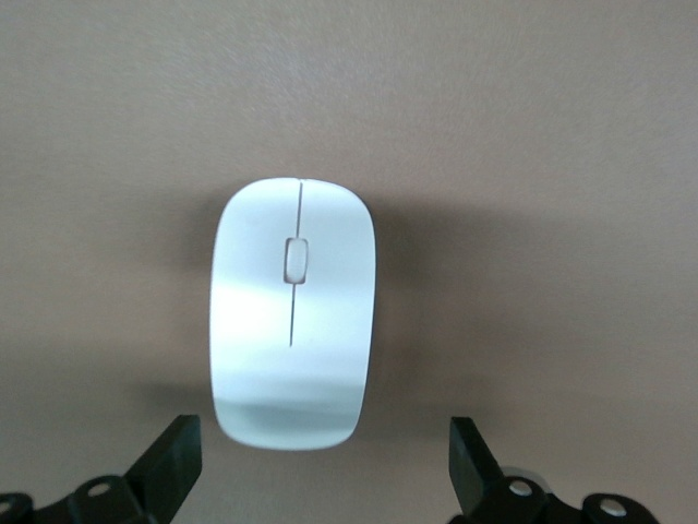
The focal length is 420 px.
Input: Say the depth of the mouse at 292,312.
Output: 150 millimetres
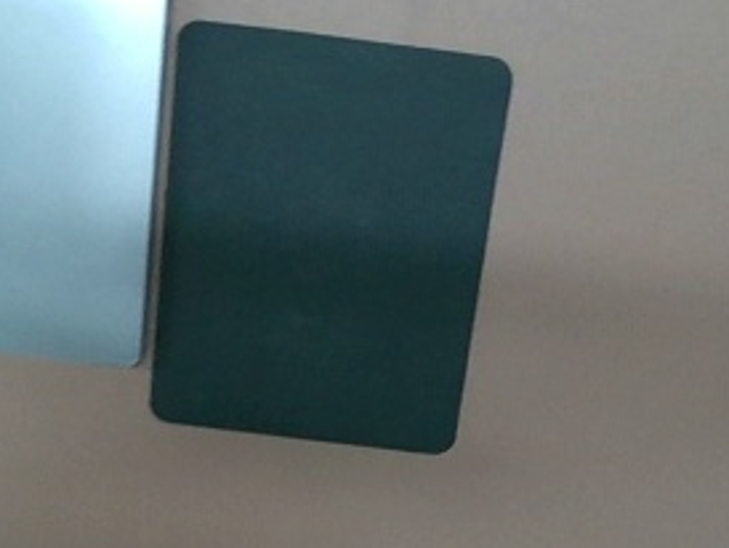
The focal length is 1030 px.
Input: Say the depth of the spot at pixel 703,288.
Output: 528 millimetres
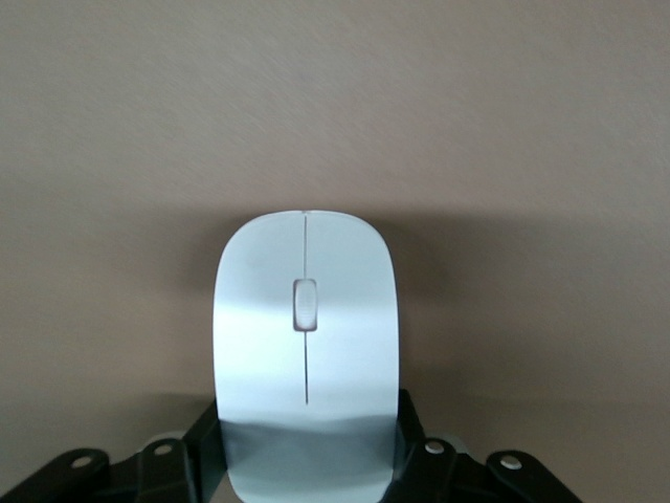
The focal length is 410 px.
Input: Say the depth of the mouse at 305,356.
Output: 125 millimetres
